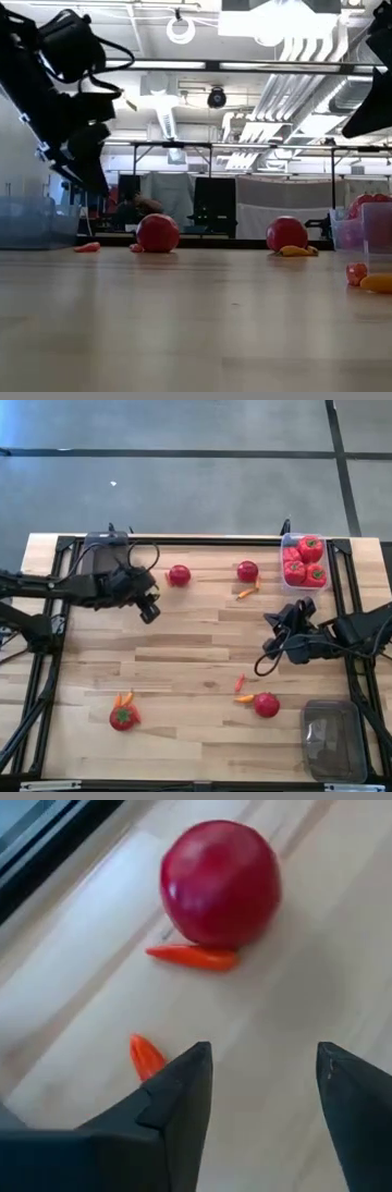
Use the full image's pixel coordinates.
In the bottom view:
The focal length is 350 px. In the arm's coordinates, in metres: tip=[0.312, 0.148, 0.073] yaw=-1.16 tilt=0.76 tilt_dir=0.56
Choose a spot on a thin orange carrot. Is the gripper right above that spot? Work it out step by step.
Thin orange carrot: pixel (193, 958)
Going straight down, the gripper lands at: (277, 1096)
Gap right in the picture ≈ -0.046 m
Gap up in the picture ≈ 0.078 m
Picture right, in the arm's axes = (cos(yaw), sin(yaw)) = (cos(-1.16), sin(-1.16)) = (0.399, -0.917)
Picture up, in the arm's axes = (-sin(yaw), cos(yaw)) = (0.917, 0.399)
Move = gap right × picture right + gap up × picture up = -0.046 × (0.399, -0.917) + 0.078 × (0.917, 0.399) = (0.053, 0.073) m
Goal = tip + move = (0.312, 0.148) + (0.053, 0.073) = (0.365, 0.221) m
Length of the move = √(0.053² + 0.073²) = 0.090 m
Lined up (within 0.02 m)? 0.090 ≥ 0.02, so no
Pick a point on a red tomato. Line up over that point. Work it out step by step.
Red tomato: pixel (220, 881)
Going straight down, the gripper lands at: (277, 1096)
Gap right in the picture ≈ -0.021 m
Gap up in the picture ≈ 0.094 m
Picture right, in the arm's axes = (cos(yaw), sin(yaw)) = (cos(-1.16), sin(-1.16)) = (0.399, -0.917)
Picture up, in the arm's axes = (-sin(yaw), cos(yaw)) = (0.917, 0.399)
Move = gap right × picture right + gap up × picture up = -0.021 × (0.399, -0.917) + 0.094 × (0.917, 0.399) = (0.078, 0.057) m
Goal = tip + move = (0.312, 0.148) + (0.078, 0.057) = (0.390, 0.205) m
Length of the move = √(0.078² + 0.057²) = 0.097 m
Lined up before moving (within 0.02 m)? 0.097 ≥ 0.02, so no
